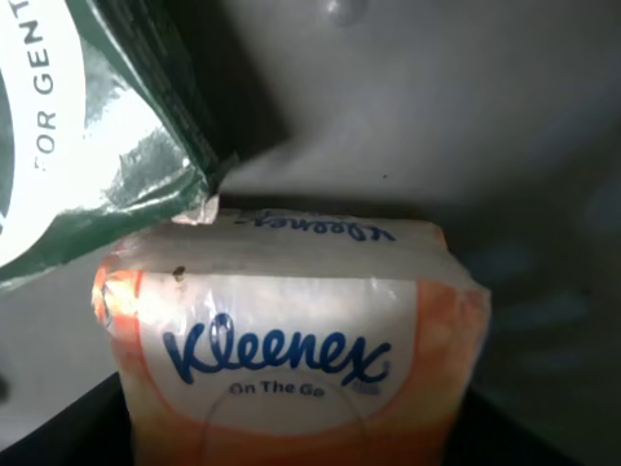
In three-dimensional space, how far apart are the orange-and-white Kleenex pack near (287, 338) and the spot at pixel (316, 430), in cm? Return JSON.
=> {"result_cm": 1.6}
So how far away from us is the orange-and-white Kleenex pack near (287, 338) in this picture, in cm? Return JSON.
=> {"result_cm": 5.6}
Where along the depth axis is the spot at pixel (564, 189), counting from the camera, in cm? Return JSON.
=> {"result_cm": 7.7}
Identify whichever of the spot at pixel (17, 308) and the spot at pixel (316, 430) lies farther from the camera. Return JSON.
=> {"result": "spot at pixel (17, 308)"}
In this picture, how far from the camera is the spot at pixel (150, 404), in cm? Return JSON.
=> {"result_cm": 6.0}
